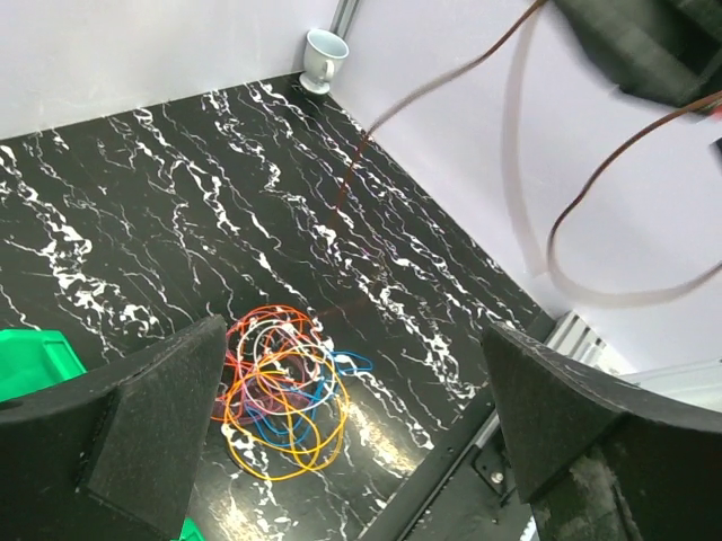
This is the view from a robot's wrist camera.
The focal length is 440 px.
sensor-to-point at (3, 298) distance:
50 centimeters.
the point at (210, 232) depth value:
65 centimeters.
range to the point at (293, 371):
58 centimeters.
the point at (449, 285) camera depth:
77 centimeters.
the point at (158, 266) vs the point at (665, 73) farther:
The point at (158, 266).
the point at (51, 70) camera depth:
58 centimeters.
